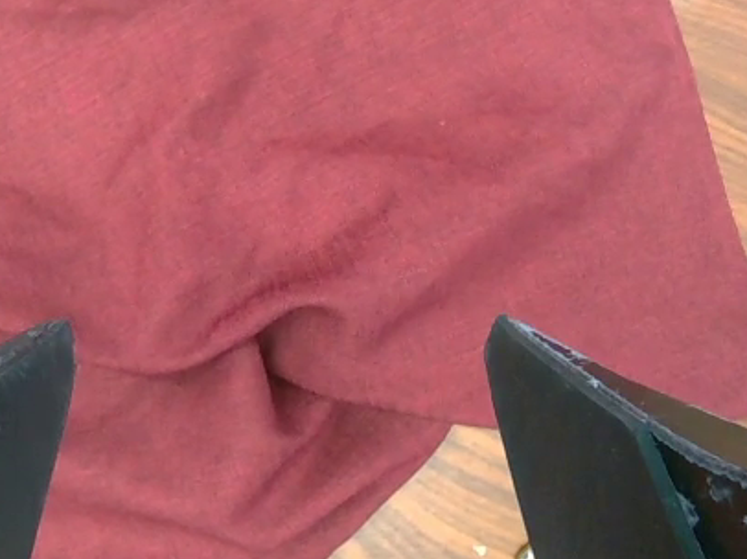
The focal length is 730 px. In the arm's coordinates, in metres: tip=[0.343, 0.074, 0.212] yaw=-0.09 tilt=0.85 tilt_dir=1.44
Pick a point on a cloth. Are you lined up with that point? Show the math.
Cloth: at (276, 114)
Where the gripper would land if lowered vertically: (262, 274)
Offset right in the image ≈ 0.007 m
Offset up in the image ≈ 0.076 m
Image right, in the arm's axes = (cos(yaw), sin(yaw)) = (cos(-0.09), sin(-0.09)) = (0.996, -0.090)
Image up, in the arm's axes = (-sin(yaw), cos(yaw)) = (0.090, 0.996)
Move = offset right · image right + offset up · image up = 0.007 · (0.996, -0.090) + 0.076 · (0.090, 0.996) = (0.014, 0.075) m
New position = tip + move = (0.343, 0.074) + (0.014, 0.075) = (0.357, 0.149) m
Distance to move = √(0.014² + 0.075²) = 0.076 m
Lined up (within 0.02 m)? 0.076 ≥ 0.02, so no
